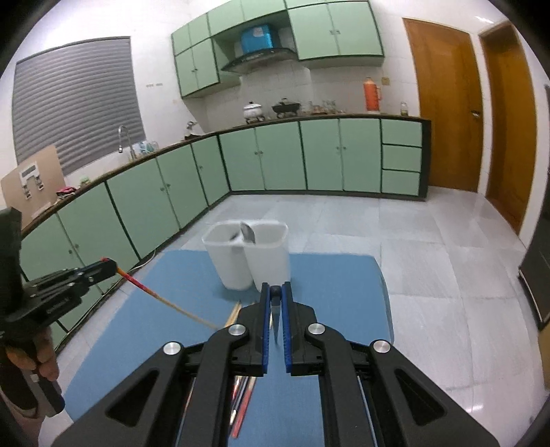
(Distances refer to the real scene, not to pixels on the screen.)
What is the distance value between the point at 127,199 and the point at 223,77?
66.87 inches

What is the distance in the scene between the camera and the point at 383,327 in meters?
0.29

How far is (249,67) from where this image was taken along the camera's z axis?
1.83m

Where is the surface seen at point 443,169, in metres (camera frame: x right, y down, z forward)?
(1.941, -0.746, 1.771)

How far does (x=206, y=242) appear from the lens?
1.184ft

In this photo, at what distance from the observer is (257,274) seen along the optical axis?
14.58 inches

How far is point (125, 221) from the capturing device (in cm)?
128.8

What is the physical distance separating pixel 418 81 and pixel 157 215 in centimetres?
286.8

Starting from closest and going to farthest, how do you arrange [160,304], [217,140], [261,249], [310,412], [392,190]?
[310,412], [261,249], [160,304], [392,190], [217,140]

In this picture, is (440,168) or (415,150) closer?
(415,150)

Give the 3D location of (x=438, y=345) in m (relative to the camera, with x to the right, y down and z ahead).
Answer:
(0.698, 0.474, 0.603)

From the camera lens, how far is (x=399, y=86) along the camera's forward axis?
1523 millimetres

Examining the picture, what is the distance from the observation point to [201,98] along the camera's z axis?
2393 mm

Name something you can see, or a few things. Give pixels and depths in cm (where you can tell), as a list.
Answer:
- black chopstick (275,309)
- holder (251,254): 34.2 cm

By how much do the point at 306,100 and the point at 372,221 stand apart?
155.3 cm

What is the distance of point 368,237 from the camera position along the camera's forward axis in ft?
4.40

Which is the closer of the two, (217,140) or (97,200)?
(97,200)

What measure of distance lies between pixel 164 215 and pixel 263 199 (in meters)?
1.02
